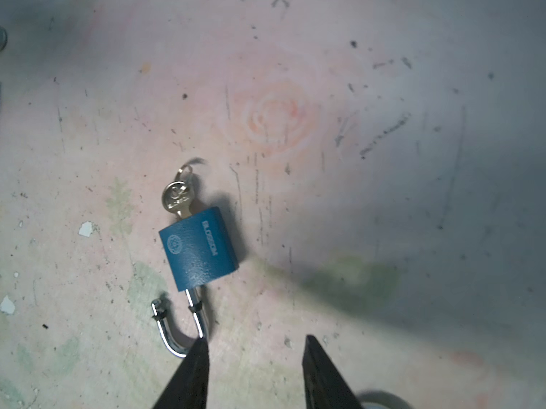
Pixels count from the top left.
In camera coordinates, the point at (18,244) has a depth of 6 in.
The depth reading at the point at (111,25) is 6 in.
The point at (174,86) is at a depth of 6 in.
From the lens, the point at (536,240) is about 5 in away.
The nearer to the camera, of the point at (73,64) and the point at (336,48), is the point at (336,48).
